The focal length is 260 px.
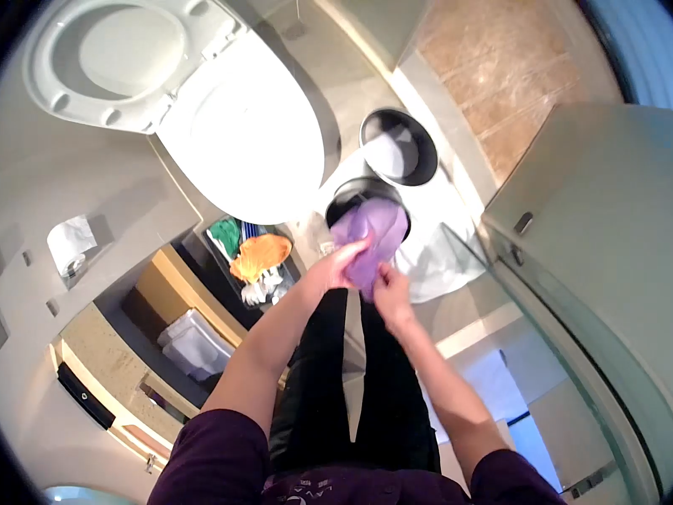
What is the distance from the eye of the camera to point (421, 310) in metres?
1.169

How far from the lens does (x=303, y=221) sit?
997mm

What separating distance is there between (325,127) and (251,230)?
469 mm

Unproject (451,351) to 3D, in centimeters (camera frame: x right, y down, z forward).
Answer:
(64.7, 57.0, 129.6)

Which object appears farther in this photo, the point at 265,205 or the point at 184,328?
the point at 184,328

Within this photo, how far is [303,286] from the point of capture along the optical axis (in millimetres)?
449

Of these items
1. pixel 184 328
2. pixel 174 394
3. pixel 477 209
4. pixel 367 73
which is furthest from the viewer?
pixel 477 209

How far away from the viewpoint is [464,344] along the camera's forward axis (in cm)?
125.7

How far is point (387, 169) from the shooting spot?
907mm

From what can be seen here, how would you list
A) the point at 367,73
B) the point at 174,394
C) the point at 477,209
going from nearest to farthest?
the point at 174,394 → the point at 367,73 → the point at 477,209

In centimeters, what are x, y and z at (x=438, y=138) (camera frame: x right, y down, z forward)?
(36.5, -41.4, 81.9)

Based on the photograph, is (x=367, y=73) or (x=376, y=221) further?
(x=367, y=73)

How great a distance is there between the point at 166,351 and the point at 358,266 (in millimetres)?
912

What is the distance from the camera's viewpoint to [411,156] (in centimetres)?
87.8

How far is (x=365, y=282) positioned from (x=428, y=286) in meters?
0.695

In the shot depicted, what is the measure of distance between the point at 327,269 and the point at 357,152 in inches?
22.44

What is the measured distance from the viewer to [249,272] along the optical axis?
885 millimetres

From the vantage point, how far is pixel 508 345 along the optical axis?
1.122 meters

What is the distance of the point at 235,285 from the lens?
1.063 meters

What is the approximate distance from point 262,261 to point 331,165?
432mm

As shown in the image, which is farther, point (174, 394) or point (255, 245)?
point (255, 245)

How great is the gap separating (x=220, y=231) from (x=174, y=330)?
0.435 m

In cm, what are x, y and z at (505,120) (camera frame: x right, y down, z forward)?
(66.7, -53.4, 77.0)
